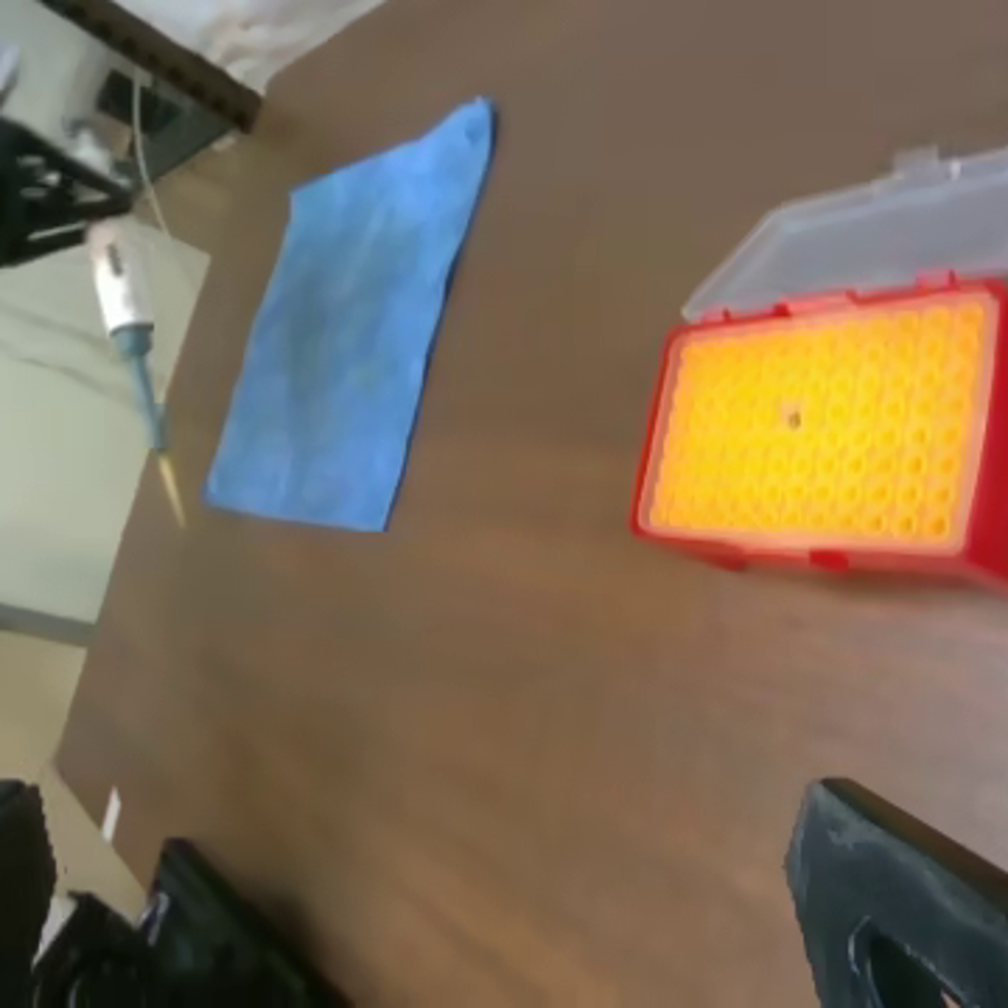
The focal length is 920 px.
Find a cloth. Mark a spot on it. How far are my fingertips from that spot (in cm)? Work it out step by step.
Where the fingertips would meet: at (420, 834), depth ≈ 9.7 cm
Cloth: at (315, 449), depth ≈ 68.9 cm
Ahead = object depth - fingertip depth = 68.9 - 9.7 = 59.2 cm
Right of the fingertips ≈ -7.7 cm
Down from the fingertips ≈ -8.0 cm
Straight-line distance = √(ahead² + right² + down²) = √(59.2² + (-7.7)² + (-8.0)²) = 60.2 cm
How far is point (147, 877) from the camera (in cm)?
72.4
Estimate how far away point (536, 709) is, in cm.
44.0
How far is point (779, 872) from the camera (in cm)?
32.4
